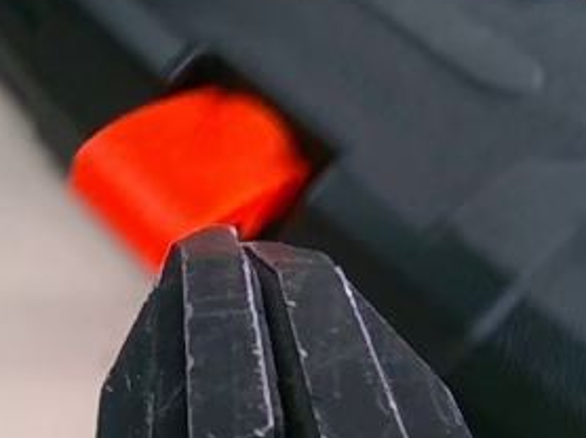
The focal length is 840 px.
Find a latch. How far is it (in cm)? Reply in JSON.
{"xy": [188, 167], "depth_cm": 15.2}
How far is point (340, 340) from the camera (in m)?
0.074
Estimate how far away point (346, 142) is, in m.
0.158
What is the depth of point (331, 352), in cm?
7.2
